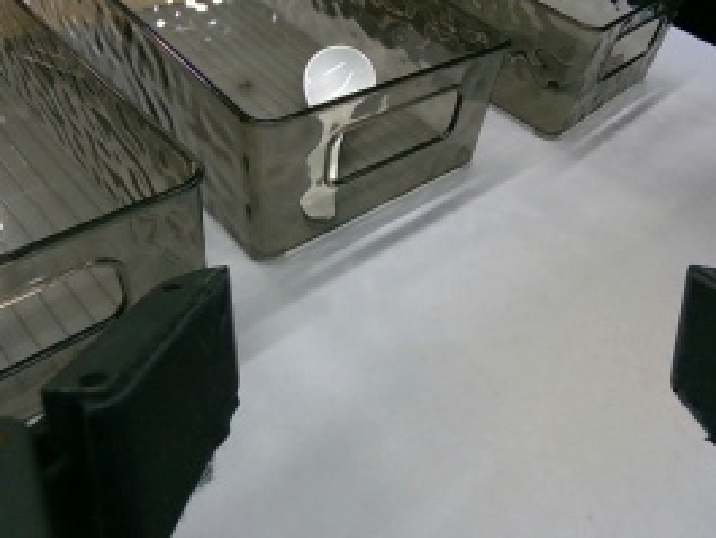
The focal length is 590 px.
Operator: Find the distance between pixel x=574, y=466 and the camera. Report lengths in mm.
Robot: roughly 220 millimeters
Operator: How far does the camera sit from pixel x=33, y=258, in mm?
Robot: roughly 168 millimeters
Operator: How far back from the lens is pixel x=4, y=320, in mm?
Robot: roughly 238 millimeters
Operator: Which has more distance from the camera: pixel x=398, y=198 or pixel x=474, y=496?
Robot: pixel x=398, y=198
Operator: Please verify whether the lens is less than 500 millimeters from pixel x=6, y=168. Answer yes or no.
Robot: yes
